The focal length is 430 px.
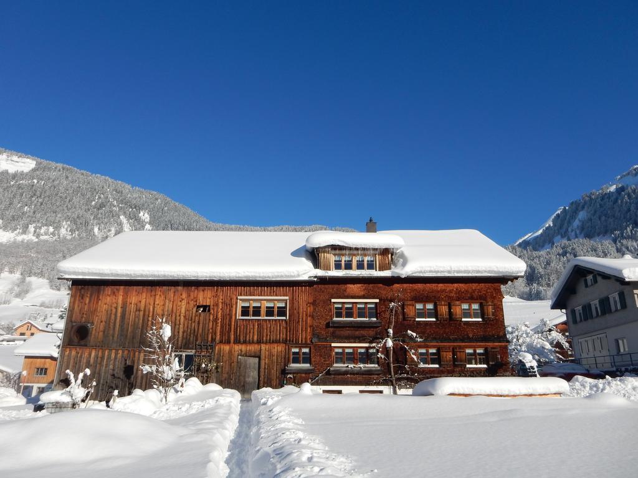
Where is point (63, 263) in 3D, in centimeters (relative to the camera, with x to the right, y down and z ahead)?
(-1531, 148, 2583)

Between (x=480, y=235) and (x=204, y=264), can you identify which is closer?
(x=204, y=264)

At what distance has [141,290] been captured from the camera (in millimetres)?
26297

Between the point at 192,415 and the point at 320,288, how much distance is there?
13.2 metres

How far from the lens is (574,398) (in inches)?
602

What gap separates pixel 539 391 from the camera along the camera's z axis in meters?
16.7

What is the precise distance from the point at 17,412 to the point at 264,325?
40.8 feet

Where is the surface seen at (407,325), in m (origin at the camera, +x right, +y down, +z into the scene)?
(5.38, 5.26, 26.27)

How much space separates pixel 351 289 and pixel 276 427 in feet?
53.7

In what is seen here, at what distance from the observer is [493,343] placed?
26094 millimetres

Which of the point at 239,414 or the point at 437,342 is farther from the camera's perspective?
the point at 437,342

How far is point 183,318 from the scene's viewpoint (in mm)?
25953

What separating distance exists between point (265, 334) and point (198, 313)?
168 inches

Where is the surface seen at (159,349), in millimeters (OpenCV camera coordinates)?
(-9284, 6450, 25109)

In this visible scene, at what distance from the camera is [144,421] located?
33.3 ft

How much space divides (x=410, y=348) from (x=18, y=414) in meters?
19.9

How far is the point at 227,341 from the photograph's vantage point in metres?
25.7

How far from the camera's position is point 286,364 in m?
25.5

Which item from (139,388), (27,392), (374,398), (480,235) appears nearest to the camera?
(374,398)

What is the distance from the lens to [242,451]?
33.9 feet

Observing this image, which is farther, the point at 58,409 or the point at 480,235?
the point at 480,235

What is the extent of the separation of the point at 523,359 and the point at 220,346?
2034 centimetres

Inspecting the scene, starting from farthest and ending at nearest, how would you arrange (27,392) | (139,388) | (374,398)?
(27,392) > (139,388) > (374,398)
